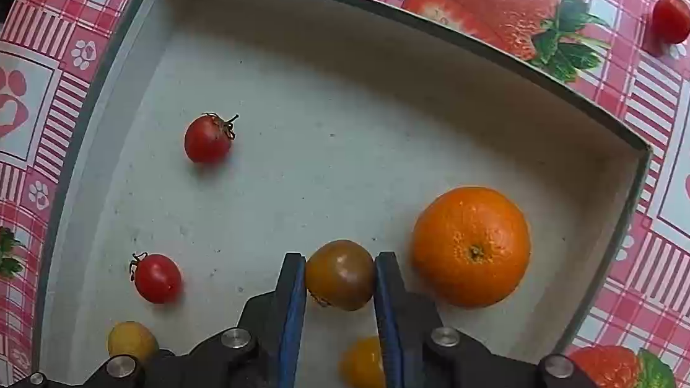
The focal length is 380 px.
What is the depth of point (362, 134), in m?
0.143
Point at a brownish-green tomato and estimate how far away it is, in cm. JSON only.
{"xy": [341, 274], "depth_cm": 11.0}
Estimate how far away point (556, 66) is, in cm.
12.8
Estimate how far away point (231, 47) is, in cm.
16.1
